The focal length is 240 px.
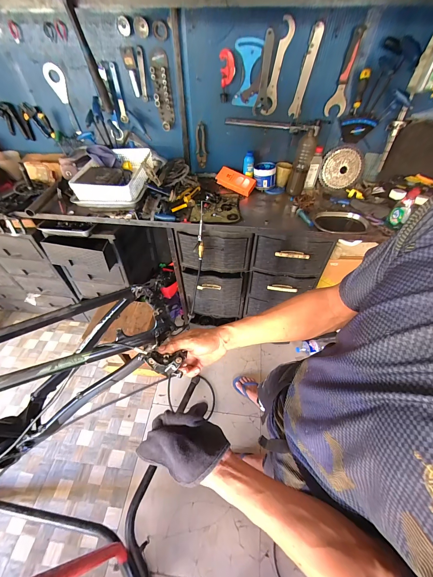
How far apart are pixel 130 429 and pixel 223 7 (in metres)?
1.664

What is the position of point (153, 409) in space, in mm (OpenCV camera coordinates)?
(-334, 643, 1267)

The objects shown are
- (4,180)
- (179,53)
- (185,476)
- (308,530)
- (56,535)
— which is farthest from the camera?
(4,180)

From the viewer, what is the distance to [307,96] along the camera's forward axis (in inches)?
35.90

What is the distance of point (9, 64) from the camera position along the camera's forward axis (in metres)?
0.948

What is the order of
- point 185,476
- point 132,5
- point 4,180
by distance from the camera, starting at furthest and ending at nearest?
point 4,180
point 132,5
point 185,476

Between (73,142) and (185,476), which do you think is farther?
(73,142)

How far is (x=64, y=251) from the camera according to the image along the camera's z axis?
1.072 meters

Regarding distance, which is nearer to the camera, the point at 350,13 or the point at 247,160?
the point at 350,13

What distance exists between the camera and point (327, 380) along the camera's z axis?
1.140 ft

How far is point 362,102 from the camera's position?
2.841 ft

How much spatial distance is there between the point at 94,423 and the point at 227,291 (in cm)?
96.7

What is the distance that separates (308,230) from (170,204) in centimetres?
57.1

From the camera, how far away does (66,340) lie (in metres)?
1.519

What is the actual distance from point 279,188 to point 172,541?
155.3 centimetres

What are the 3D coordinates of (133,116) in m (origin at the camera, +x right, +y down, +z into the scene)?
(-0.358, -0.738, 1.026)

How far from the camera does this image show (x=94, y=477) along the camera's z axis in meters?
1.086

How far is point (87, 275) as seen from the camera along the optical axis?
1.275 meters

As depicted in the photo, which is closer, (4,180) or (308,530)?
(308,530)

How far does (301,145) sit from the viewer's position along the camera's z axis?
3.113ft

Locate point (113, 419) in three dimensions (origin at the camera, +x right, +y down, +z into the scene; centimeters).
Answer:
(-53.8, 68.2, 124.0)

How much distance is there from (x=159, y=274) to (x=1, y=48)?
115.8 cm

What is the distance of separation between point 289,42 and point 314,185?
1.690ft
